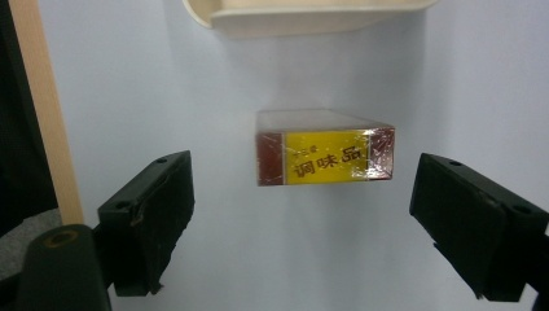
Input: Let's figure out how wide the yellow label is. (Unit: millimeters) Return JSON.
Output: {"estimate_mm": 21}
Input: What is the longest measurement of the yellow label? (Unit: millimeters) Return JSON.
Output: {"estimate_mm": 35}
